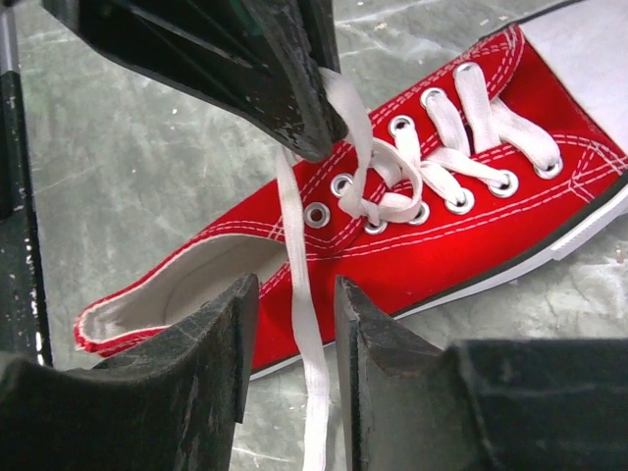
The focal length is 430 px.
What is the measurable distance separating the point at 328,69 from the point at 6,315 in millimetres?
271

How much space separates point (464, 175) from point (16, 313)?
0.279 m

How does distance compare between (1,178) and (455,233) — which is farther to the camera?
(1,178)

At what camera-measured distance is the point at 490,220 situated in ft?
0.492

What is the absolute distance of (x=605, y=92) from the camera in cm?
14.5

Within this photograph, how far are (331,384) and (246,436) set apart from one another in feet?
0.164

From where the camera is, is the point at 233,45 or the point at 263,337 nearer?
the point at 233,45

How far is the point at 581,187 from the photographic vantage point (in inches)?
5.81

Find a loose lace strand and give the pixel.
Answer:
(308,373)

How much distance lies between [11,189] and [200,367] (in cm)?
29.1

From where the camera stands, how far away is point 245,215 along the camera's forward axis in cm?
16.6

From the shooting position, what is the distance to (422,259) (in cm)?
15.5

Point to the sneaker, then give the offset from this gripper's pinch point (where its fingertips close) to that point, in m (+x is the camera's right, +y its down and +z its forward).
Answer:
[497,221], offset (0.071, -0.023, 0.001)

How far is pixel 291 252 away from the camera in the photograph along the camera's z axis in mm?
151

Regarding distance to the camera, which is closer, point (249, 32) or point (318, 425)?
point (249, 32)

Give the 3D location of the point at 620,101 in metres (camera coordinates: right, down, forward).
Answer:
(0.104, -0.046, 0.144)

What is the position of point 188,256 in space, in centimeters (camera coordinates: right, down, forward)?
(-4.9, 0.8, 16.8)

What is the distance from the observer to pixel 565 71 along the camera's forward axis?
0.150 metres

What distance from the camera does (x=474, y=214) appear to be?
0.151m
